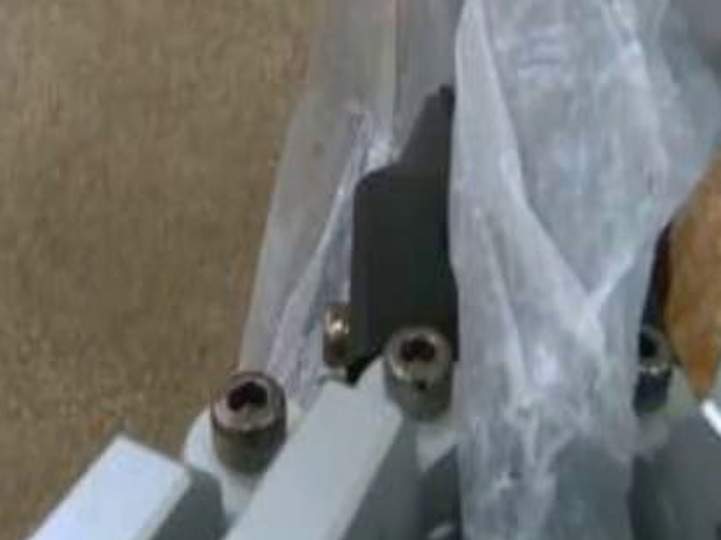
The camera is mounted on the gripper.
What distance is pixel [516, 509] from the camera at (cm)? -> about 9.1 centimeters
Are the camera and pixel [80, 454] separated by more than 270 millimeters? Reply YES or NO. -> YES
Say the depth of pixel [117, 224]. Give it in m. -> about 0.416 meters
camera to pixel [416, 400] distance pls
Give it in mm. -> about 99 millimeters
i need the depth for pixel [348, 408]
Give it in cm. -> about 9.0 centimeters
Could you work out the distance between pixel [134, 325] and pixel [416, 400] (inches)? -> about 12.6 inches
